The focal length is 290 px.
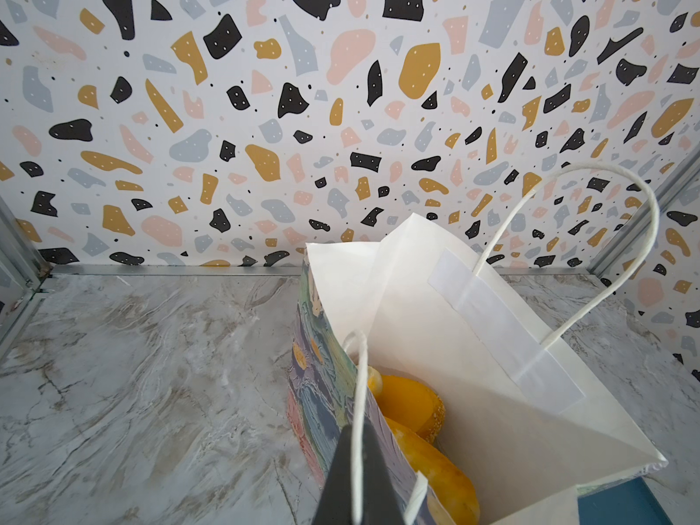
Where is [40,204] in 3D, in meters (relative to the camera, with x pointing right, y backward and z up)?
(-0.449, -0.441, 0.078)

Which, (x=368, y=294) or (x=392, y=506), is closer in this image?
(x=392, y=506)

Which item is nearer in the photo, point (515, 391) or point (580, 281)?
point (515, 391)

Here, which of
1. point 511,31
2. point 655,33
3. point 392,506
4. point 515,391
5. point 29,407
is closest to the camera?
point 392,506

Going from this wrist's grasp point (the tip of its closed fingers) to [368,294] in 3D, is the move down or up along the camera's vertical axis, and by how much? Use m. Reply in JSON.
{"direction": "up", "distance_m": 0.027}

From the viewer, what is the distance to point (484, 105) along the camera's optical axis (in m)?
0.465

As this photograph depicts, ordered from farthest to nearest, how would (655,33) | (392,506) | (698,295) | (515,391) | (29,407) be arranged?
(698,295)
(655,33)
(29,407)
(515,391)
(392,506)

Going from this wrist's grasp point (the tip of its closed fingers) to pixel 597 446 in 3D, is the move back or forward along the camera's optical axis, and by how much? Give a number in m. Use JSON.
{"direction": "forward", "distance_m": 0.066}

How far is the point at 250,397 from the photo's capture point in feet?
1.266

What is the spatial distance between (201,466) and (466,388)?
0.300 meters

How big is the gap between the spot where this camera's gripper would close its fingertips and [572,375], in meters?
0.160

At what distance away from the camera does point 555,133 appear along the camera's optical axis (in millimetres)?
516

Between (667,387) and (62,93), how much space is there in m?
1.014

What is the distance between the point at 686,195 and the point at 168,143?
3.220 ft

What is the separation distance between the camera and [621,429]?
5.90 inches

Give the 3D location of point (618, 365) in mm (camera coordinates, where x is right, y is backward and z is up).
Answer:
(501, -528, -180)

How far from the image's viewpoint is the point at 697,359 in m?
0.585

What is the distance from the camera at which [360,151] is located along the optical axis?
47.9 centimetres

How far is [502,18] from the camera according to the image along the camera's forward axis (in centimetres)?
39.9

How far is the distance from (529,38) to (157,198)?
1.927 ft

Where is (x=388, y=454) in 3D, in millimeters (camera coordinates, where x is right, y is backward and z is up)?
(17, -127, -80)

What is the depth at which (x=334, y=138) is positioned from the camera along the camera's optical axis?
45.8 centimetres

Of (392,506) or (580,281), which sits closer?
(392,506)

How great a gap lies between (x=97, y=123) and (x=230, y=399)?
0.374m

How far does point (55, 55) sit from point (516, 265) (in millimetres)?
859

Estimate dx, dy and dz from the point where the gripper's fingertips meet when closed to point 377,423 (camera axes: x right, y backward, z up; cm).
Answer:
(1.2, -3.9, -1.3)

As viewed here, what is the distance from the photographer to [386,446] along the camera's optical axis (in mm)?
126
